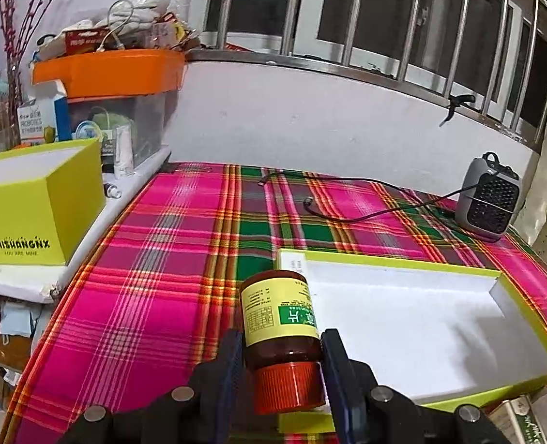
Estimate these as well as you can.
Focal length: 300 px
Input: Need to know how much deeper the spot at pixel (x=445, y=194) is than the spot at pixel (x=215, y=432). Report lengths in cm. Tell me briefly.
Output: Depth difference is 66.8 cm.
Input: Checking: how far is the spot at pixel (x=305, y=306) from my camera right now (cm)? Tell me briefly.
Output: Around 11.4 cm.
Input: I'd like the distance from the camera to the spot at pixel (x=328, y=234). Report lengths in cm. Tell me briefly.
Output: Estimated at 36.2 cm.
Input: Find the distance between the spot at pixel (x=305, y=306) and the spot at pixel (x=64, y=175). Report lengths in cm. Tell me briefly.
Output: About 27.1 cm apart.
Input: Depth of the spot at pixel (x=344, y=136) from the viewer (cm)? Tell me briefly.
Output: 66.7 cm or so.
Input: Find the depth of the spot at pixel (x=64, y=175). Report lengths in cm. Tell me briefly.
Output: Somewhere near 24.3 cm.
